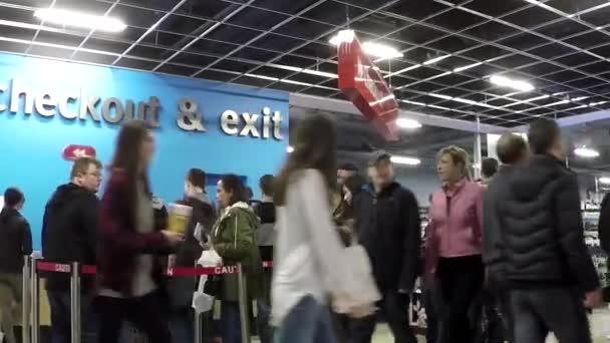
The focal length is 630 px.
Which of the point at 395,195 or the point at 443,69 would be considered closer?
the point at 395,195

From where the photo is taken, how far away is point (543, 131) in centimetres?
287

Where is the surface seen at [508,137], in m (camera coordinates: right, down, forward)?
(1.12, -0.18, 3.47)

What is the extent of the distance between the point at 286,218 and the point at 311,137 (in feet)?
0.98

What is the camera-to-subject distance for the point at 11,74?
9062 millimetres

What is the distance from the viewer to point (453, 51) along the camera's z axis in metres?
9.51

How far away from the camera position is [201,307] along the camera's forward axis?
4.70 meters

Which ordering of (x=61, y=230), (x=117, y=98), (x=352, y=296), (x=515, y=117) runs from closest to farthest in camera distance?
(x=352, y=296) < (x=61, y=230) < (x=117, y=98) < (x=515, y=117)

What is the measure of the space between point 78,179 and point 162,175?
6.05 meters

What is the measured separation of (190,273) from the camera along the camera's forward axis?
4.61m

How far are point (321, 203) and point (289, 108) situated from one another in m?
10.6

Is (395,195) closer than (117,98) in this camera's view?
Yes

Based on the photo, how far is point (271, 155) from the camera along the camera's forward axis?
11.0m

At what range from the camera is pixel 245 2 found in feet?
24.7

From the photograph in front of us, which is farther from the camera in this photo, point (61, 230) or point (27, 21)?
point (27, 21)

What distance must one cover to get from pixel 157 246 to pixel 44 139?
7324 millimetres

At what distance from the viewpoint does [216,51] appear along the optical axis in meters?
9.36

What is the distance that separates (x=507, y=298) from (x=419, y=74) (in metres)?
7.77

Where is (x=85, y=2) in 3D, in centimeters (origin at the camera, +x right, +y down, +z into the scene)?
(-262, -202, 755)

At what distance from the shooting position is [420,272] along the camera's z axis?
152 inches

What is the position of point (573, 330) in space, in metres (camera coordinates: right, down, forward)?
(1.12, 0.66, 2.62)

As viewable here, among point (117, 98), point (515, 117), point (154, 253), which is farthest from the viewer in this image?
point (515, 117)

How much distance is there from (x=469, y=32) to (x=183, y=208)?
6.64 metres
